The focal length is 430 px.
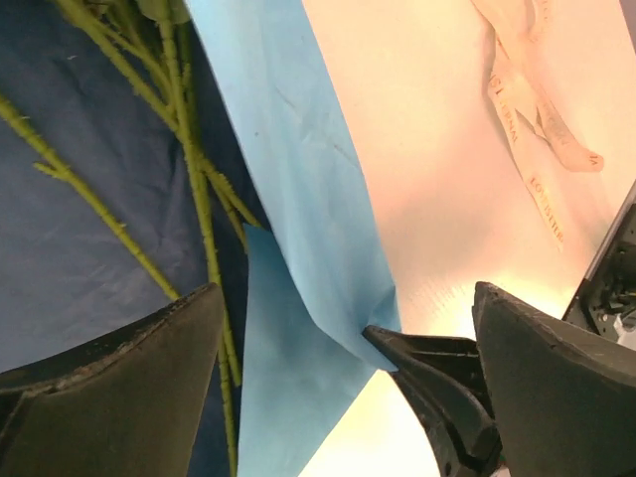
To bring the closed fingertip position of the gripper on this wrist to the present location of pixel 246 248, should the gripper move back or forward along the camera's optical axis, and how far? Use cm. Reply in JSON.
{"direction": "forward", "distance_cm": 12.8}

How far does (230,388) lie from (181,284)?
0.073m

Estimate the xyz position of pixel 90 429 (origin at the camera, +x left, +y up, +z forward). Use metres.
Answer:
(0.039, -0.033, 0.076)

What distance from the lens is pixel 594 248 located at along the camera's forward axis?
516mm

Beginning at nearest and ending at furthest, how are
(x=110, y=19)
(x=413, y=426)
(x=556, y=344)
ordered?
(x=556, y=344) → (x=110, y=19) → (x=413, y=426)

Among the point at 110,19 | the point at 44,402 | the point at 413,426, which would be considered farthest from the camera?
the point at 413,426

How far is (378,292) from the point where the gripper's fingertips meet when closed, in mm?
176

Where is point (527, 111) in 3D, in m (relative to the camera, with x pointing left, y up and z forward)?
(-0.217, 0.132, 0.426)

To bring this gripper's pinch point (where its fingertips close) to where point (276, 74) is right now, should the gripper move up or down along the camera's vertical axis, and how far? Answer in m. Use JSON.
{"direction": "up", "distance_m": 0.118}

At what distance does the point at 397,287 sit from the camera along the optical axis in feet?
1.128

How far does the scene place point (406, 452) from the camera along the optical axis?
352 mm

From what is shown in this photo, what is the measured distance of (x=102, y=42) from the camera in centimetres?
23.3

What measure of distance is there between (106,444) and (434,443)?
0.219 m

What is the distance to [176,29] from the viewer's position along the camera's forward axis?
23.6cm

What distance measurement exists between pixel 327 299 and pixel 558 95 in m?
0.386

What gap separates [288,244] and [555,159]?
367 millimetres

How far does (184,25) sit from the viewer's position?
0.787 ft

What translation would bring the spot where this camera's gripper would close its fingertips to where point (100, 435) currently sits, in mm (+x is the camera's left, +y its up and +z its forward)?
(49, -17, -70)

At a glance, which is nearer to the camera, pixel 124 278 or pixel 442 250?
pixel 124 278

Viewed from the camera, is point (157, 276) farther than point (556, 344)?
Yes

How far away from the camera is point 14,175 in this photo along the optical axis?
21.6 centimetres

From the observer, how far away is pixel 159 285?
250mm

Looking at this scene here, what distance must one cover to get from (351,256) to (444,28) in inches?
9.09

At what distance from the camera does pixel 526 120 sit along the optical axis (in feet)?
1.415

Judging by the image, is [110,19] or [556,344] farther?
[110,19]

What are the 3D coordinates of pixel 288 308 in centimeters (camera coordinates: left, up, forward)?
(1.9, -4.8, 29.3)

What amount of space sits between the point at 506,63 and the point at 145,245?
375mm
